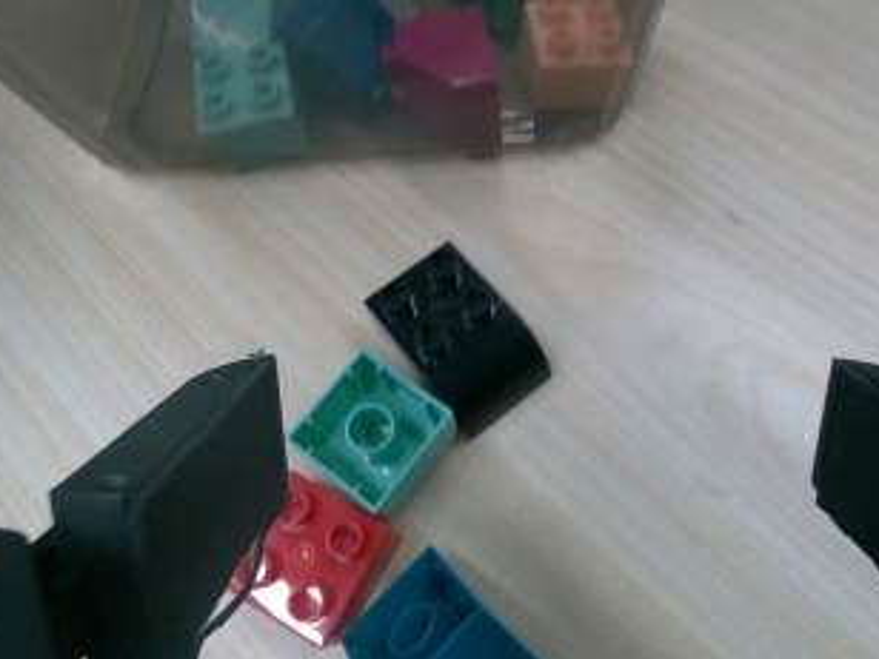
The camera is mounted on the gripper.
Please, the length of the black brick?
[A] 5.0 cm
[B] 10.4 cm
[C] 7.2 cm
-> [A] 5.0 cm
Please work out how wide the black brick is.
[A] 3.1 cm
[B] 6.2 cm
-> [A] 3.1 cm
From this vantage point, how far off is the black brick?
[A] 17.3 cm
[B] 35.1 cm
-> [A] 17.3 cm
